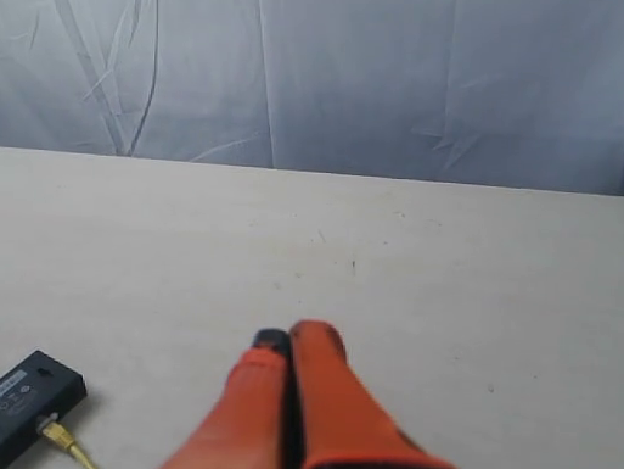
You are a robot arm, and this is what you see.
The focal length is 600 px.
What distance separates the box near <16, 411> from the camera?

In camera coordinates, the box near <16, 411> has a depth of 0.434m.

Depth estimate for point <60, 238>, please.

Point <60, 238> appears at a camera distance of 0.664m.

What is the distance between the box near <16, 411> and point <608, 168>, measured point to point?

Point <608, 168> lies at a distance from the box near <16, 411> of about 0.735m.

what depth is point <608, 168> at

Seen from the camera, point <608, 168> lies at a depth of 0.802m.

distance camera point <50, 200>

The camera is separated from point <50, 200> by 0.731m.

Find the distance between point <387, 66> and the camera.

Point <387, 66> lies at roughly 0.798m from the camera.

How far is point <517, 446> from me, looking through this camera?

The estimated depth of point <517, 446> from the camera is 0.442m.

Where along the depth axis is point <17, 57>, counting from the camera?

The range from the camera to point <17, 57> is 0.947m.

